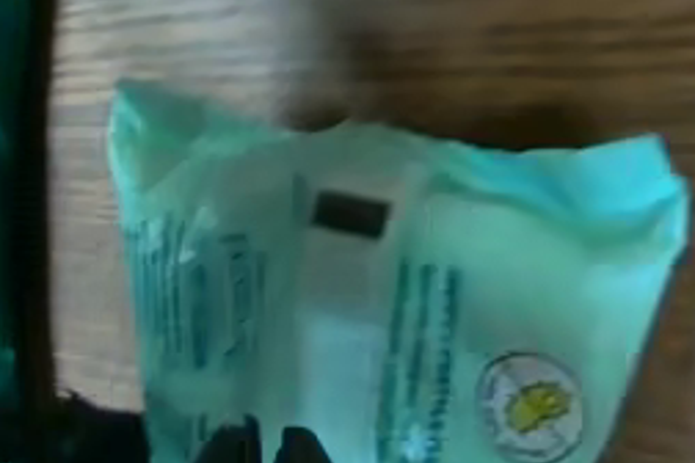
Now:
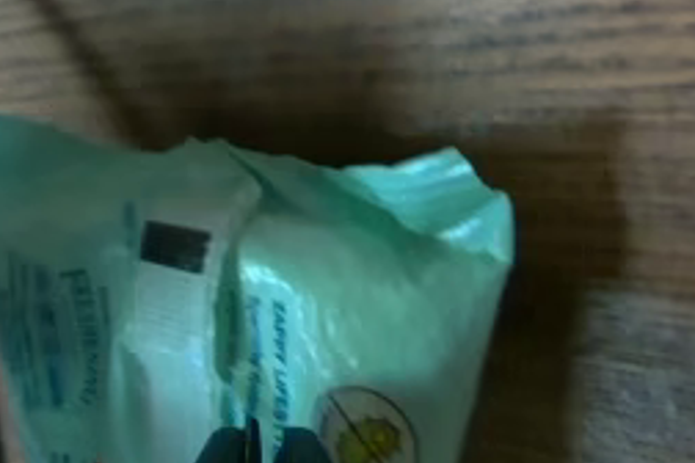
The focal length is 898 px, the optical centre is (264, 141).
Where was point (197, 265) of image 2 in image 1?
[375, 231]
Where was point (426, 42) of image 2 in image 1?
[574, 42]
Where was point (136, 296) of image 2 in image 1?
[299, 261]
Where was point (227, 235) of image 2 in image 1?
[404, 207]
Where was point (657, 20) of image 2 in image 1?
out of view
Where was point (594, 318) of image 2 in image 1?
out of view
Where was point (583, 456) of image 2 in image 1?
out of view
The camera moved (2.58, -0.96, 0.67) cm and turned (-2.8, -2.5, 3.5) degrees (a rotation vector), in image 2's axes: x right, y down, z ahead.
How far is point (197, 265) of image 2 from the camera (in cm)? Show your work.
In image 1: (375, 231)
Lens distortion: small
With the camera's turn undone = (375, 231) rotated by (2.8, 2.5, -3.5) degrees = (419, 179)
Shift in x = 419 − 197 = 222 px
Pixels from centre = 419 − 264 = 155 px
Depth = (focal length × move right − pixels from centre × move ahead) / shift = (898 × 2.58 − 155 × 0.67) / 222 = (2316.84 − 103.85) / 222 = 2212.99 / 222 = 10.0 cm
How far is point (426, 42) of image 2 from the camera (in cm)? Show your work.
In image 1: (574, 42)
Lens distortion: small
With the camera's turn undone = (574, 42) rotated by (2.8, 2.5, -3.5) degrees = (613, -25)
Shift in x = 613 − 426 = 187 px
Pixels from centre = 613 − 264 = 349 px
Depth = (focal length × move right − pixels from centre × move ahead) / shift = (898 × 2.58 − 349 × 0.67) / 187 = (2316.84 − 233.83) / 187 = 2083.01 / 187 = 11.1 cm
